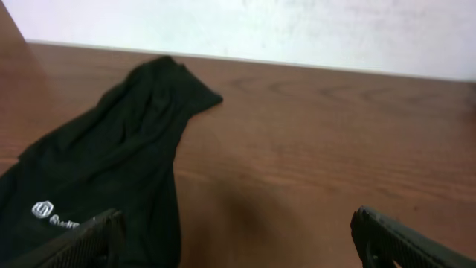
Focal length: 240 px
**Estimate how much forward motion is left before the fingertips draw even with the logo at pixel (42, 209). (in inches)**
5.2 inches

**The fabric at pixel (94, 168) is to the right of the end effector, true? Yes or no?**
No

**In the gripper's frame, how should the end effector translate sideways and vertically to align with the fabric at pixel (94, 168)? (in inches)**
Left 7.5 inches, down 4.2 inches

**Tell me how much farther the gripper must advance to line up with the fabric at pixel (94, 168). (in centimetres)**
19.3 centimetres

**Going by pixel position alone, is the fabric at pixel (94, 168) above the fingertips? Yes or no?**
Yes

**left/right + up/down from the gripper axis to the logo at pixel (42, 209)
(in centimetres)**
Left 22.3 centimetres, down 12.2 centimetres

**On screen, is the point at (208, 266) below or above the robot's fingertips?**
Below

